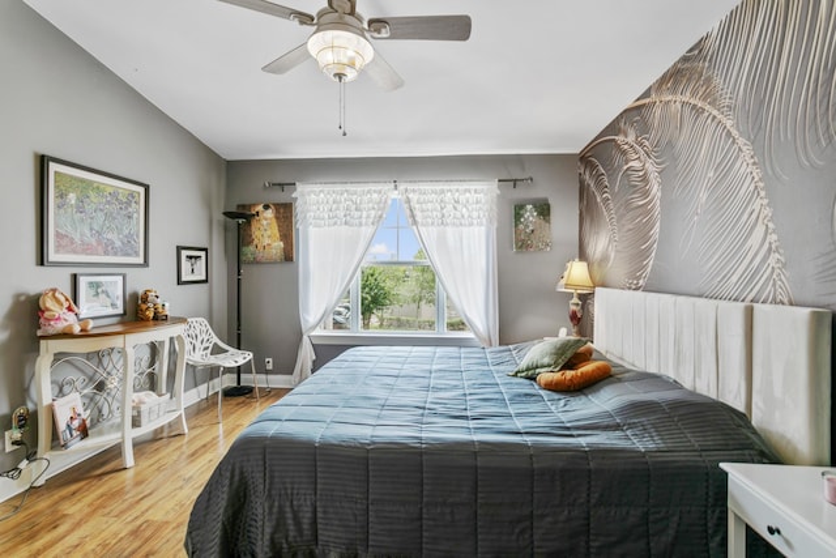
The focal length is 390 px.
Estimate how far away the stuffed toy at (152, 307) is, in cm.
310.7
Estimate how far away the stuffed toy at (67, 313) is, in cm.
234.2
